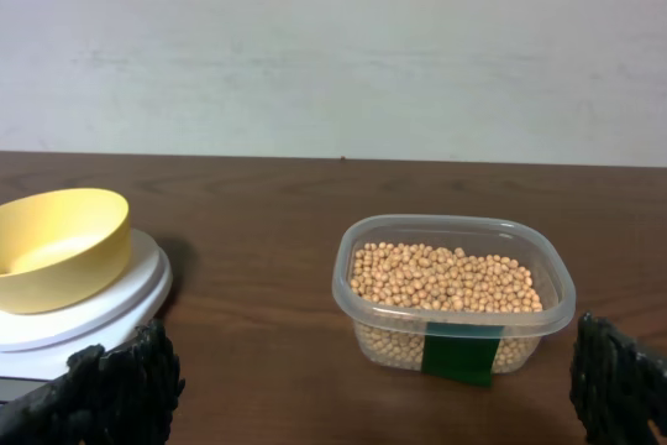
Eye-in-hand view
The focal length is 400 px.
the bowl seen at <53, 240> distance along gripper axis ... 9 inches.
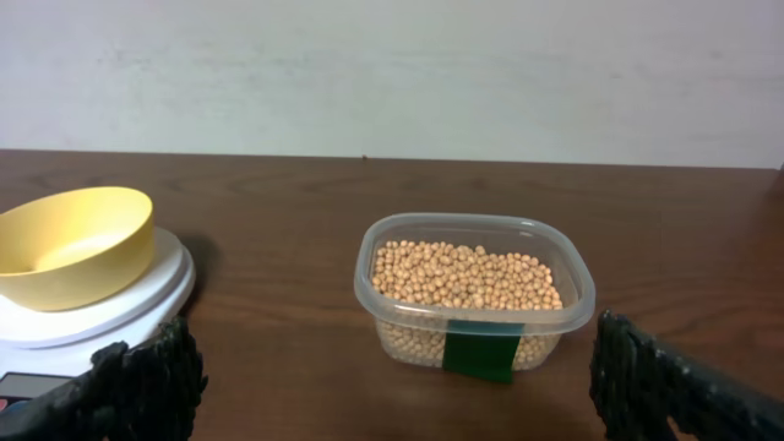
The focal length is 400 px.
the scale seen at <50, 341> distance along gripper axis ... 5 inches.
